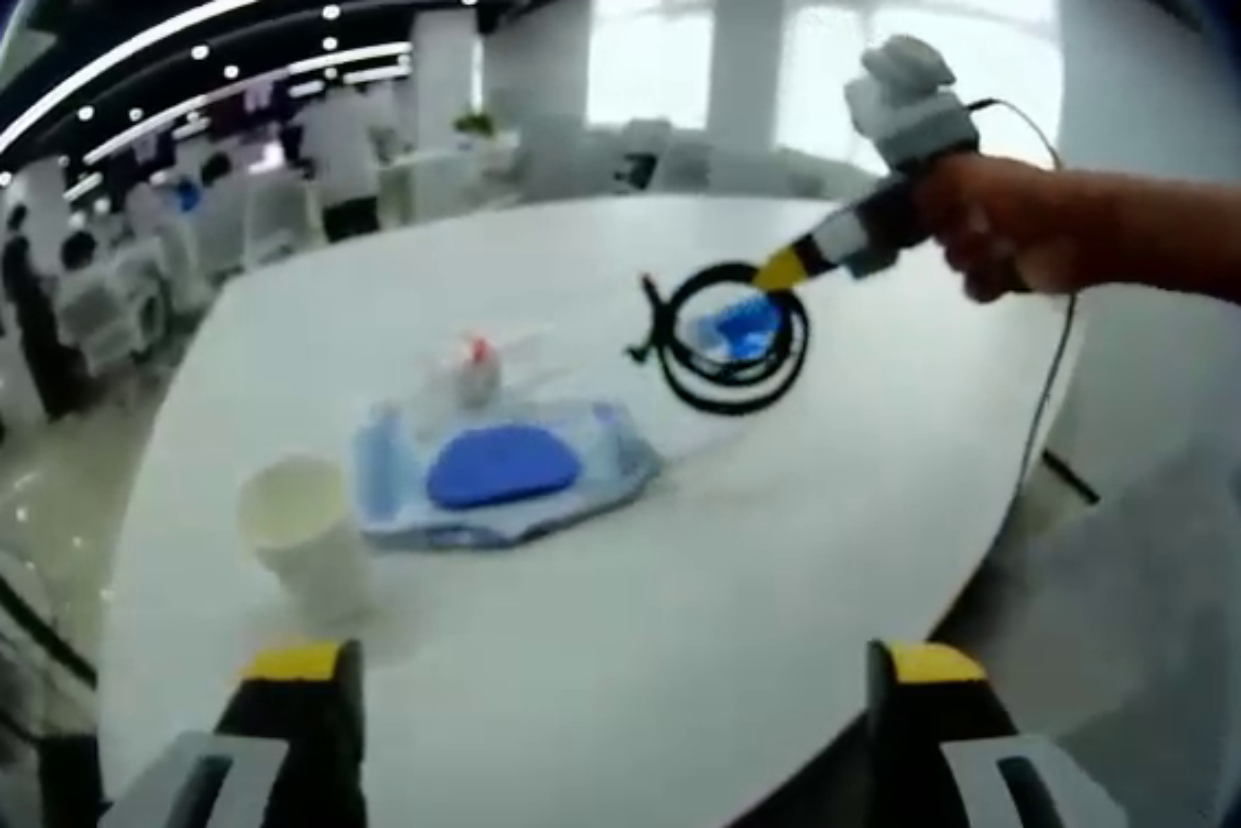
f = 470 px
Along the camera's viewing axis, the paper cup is 20.5 cm out.
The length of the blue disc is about 10.7 cm.
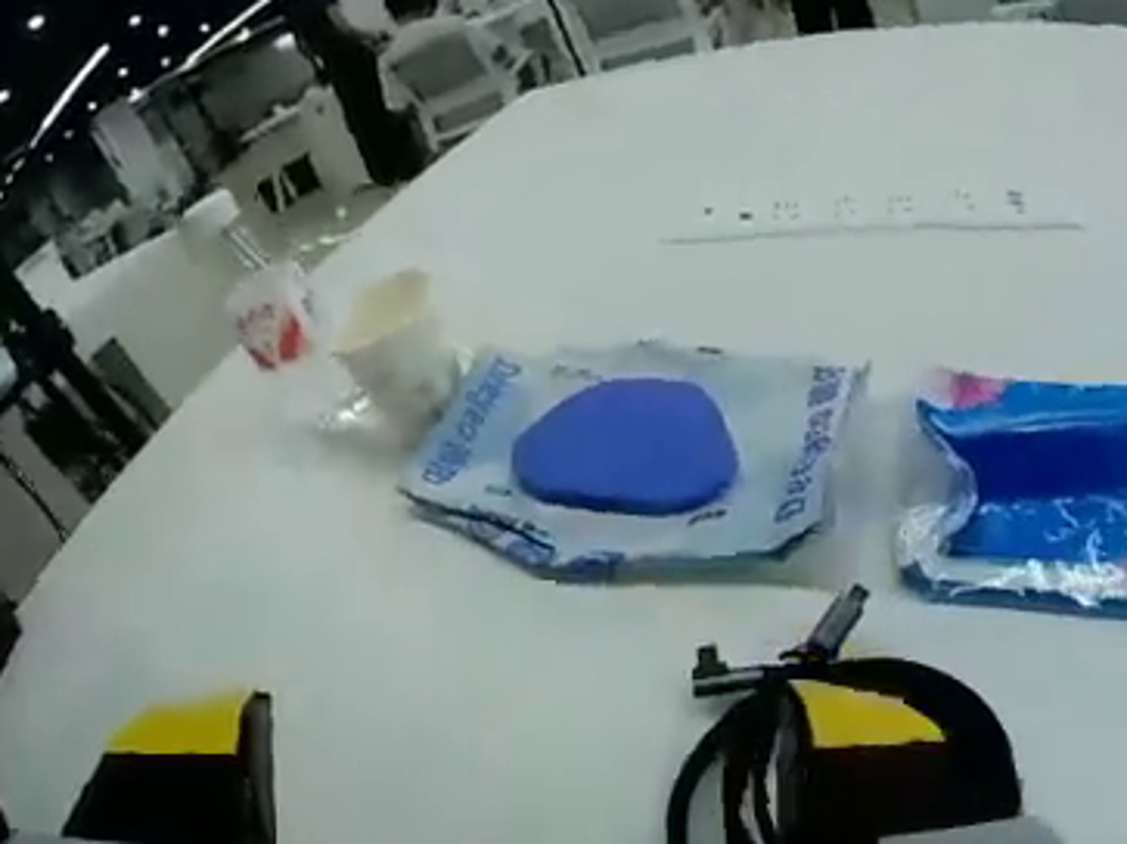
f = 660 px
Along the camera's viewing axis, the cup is 33.2 cm out.
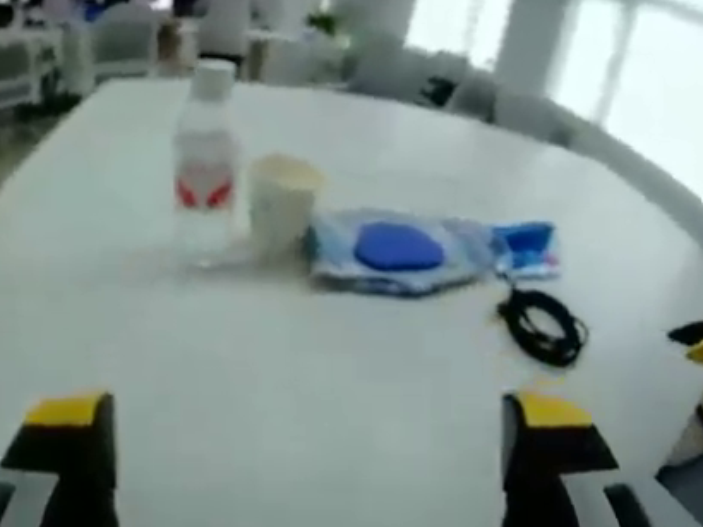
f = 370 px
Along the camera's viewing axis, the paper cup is 30.2 cm out.
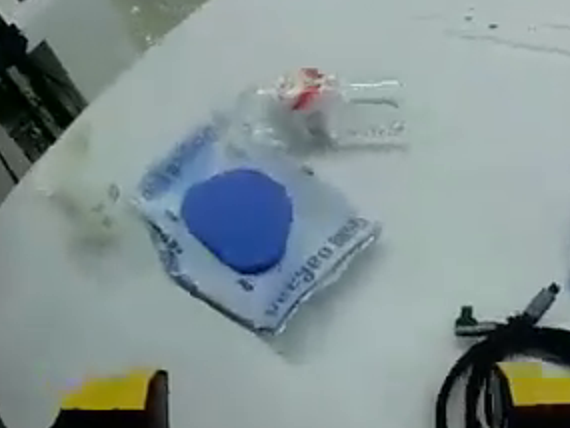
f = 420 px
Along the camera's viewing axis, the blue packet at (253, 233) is 30.4 cm out.
